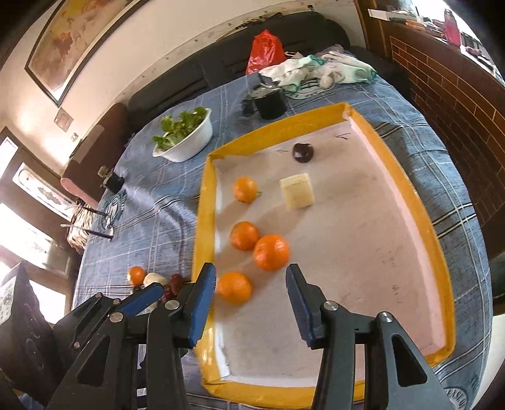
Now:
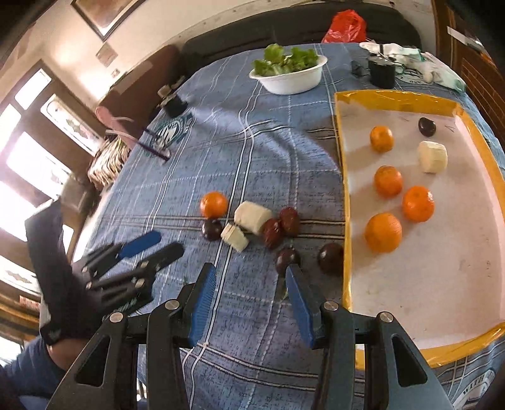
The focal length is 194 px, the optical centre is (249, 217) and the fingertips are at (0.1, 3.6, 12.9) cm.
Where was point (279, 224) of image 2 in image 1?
[169, 288]
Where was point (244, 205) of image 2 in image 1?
[149, 275]
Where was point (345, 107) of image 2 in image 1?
[222, 163]
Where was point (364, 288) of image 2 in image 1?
[230, 334]
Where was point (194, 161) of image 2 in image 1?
[127, 237]
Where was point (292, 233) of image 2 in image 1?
[178, 293]
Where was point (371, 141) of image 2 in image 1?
[235, 196]
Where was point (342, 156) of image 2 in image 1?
[202, 223]
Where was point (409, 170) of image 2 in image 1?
[274, 214]
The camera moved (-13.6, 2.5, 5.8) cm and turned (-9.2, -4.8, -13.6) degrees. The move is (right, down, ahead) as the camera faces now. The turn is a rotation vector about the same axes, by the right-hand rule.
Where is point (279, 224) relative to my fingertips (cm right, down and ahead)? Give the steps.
Same point in image 1: (169, 288)
Lens distortion: too large to triangulate
Depth ≈ 19.8 cm
Right of the camera = (x - centre x) · depth / focal length = (279 - 249) · 19.8 / 194 = 3.1 cm
Down from the camera = (y - centre y) · depth / focal length = (224 - 217) · 19.8 / 194 = 0.7 cm
From the fingertips = (right, down, depth) - fingertips = (3.1, 0.7, 19.8) - (0.1, 3.6, 12.9) = (3.0, -2.9, 6.9) cm
Between the fingers? no
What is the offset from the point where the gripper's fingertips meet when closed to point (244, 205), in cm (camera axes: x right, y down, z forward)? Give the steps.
Same point in image 1: (149, 275)
Lens distortion: too large to triangulate
Depth ≈ 21.3 cm
Right of the camera = (x - centre x) · depth / focal length = (244 - 249) · 21.3 / 194 = -0.5 cm
Down from the camera = (y - centre y) · depth / focal length = (205 - 217) · 21.3 / 194 = -1.3 cm
From the fingertips = (right, down, depth) - fingertips = (-0.5, -1.3, 21.3) - (0.1, 3.6, 12.9) = (-0.6, -4.9, 8.4) cm
Between the fingers? no
